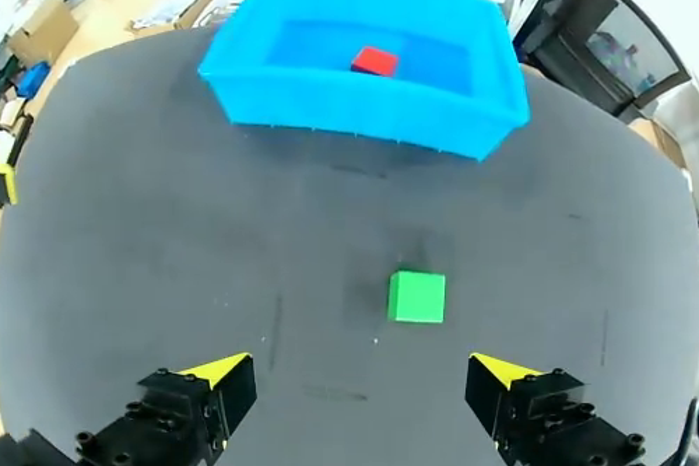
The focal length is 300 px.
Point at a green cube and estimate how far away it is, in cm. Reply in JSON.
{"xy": [418, 298], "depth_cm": 16.9}
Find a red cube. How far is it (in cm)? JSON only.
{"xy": [373, 62], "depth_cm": 19.5}
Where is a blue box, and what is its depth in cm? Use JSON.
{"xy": [362, 109], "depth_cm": 18.3}
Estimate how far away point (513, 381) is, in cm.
7.8
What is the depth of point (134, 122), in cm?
19.4
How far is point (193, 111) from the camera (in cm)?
20.4
